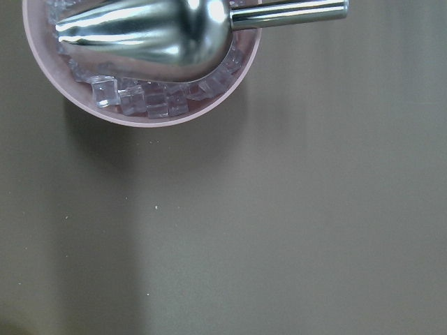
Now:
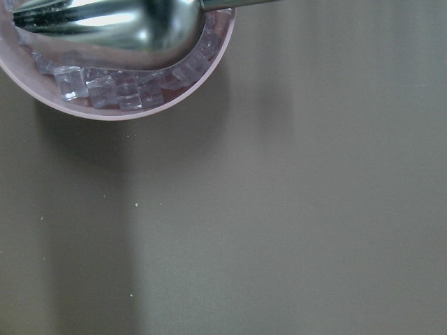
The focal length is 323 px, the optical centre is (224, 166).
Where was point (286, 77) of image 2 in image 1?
[302, 91]
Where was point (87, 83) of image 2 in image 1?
[119, 92]
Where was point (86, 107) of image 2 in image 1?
[116, 113]
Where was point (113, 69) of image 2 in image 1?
[143, 79]
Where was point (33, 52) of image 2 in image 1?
[70, 61]
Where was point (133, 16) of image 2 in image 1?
[168, 32]
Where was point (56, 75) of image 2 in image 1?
[92, 83]
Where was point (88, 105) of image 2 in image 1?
[118, 111]
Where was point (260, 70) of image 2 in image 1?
[278, 84]
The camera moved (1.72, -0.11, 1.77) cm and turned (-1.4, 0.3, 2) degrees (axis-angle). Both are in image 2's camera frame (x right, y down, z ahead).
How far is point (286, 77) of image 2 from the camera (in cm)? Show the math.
Same point in image 1: (302, 91)
Lens distortion: small
With the camera's turn undone = (302, 91) rotated by (1.4, -0.3, -2) degrees = (298, 80)
Shift in x = 298 - 286 = 12 px
Pixels from centre = 298 - 224 = 74 px
Depth = (focal length * move right - pixels from centre * move ahead) / shift = (323 * 1.72 - 74 * 1.77) / 12 = (555.56 - 130.98) / 12 = 424.58 / 12 = 35.4 cm
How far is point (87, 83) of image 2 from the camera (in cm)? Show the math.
Same point in image 1: (119, 92)
Lens distortion: small
With the camera's turn undone = (119, 92) rotated by (1.4, -0.3, -2) degrees = (114, 87)
Shift in x = 114 - 87 = 27 px
Pixels from centre = 114 - 224 = -110 px
Depth = (focal length * move right - pixels from centre * move ahead) / shift = (323 * 1.72 - (-110) * 1.77) / 27 = (555.56 - (-194.7)) / 27 = 750.26 / 27 = 27.8 cm
